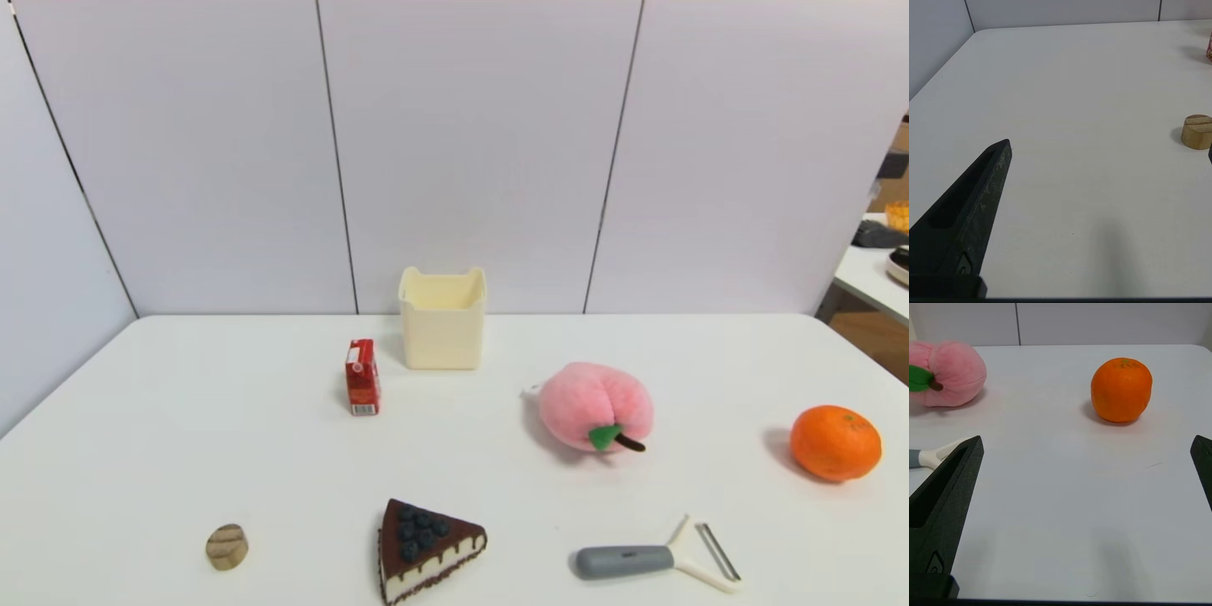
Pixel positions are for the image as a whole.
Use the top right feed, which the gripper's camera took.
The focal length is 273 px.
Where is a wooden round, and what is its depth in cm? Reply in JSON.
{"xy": [1200, 131], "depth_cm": 25.2}
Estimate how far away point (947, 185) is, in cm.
24.4
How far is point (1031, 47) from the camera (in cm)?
48.5
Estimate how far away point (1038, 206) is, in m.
0.222
